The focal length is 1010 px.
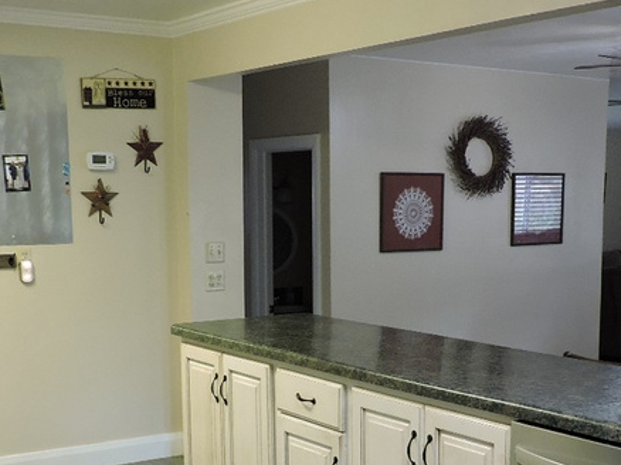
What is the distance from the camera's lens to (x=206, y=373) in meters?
4.04

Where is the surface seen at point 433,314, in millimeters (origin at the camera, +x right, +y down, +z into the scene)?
(860, 573, 7021)

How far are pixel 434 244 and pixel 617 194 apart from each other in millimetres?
4731

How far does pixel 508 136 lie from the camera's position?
7.49 meters

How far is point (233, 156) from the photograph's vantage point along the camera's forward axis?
5593mm

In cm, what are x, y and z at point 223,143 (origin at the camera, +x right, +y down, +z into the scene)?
(-47, -47, 555)

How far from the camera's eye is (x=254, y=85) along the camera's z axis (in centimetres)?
709

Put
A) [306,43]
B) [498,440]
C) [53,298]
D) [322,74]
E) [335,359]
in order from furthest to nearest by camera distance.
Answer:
[322,74] > [53,298] > [306,43] > [335,359] > [498,440]

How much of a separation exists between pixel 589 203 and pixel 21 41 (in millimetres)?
4721

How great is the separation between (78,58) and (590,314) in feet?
15.4

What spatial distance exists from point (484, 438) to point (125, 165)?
325 cm

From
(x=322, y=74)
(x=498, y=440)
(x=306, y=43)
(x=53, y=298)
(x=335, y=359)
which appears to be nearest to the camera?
(x=498, y=440)

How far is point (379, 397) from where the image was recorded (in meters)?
3.08

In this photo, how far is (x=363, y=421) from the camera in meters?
3.14

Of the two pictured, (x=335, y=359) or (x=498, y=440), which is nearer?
(x=498, y=440)

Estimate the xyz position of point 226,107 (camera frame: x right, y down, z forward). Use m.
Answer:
(-0.45, -0.66, 5.55)

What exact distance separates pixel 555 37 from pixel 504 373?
3.50 m

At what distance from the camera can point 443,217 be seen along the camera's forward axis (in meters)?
7.08

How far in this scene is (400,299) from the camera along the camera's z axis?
269 inches

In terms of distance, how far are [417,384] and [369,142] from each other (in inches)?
154

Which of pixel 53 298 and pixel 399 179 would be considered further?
pixel 399 179

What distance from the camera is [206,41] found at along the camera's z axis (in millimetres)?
5260
